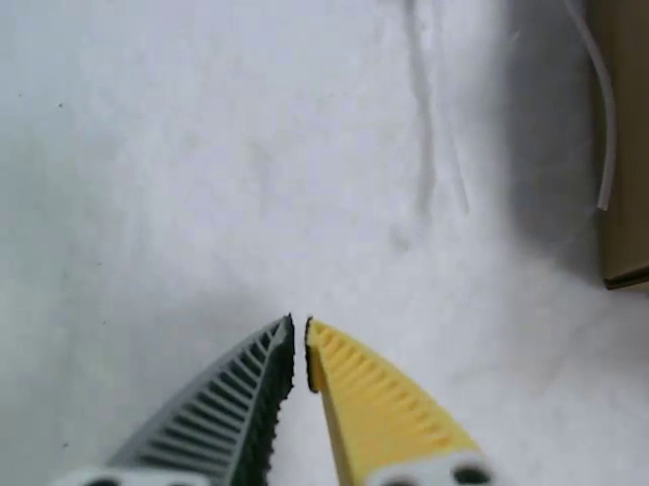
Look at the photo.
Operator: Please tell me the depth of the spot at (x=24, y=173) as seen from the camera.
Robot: 7.0 inches
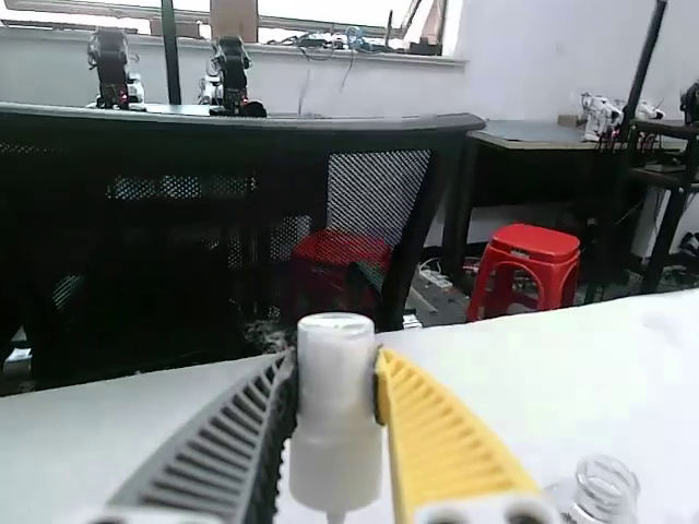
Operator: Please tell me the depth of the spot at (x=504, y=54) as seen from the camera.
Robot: 83.5 inches
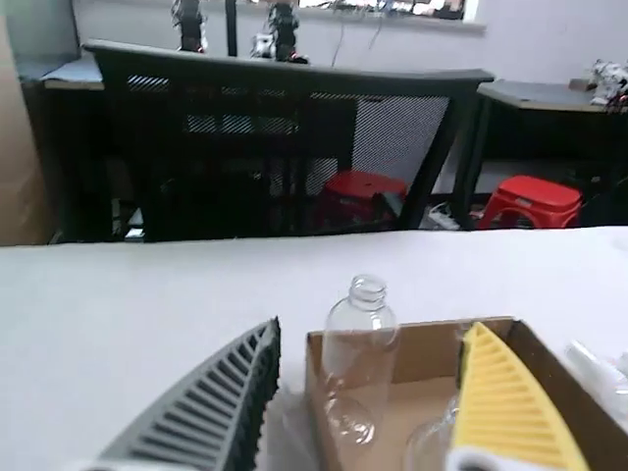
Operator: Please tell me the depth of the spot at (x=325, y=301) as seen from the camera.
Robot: 16.2 inches
